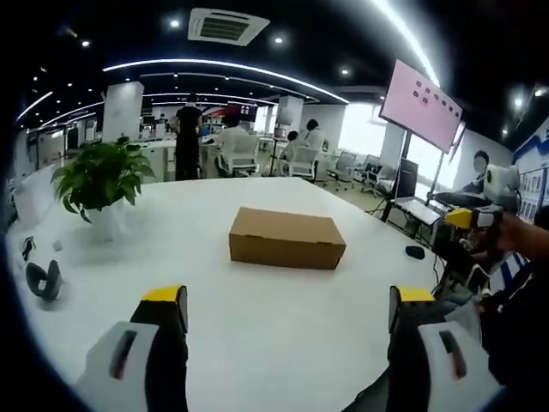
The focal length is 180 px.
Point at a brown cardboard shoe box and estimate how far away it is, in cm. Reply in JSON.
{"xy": [269, 238], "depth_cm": 42.7}
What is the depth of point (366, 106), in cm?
437.3
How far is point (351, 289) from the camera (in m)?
0.417
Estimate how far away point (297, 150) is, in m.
3.007
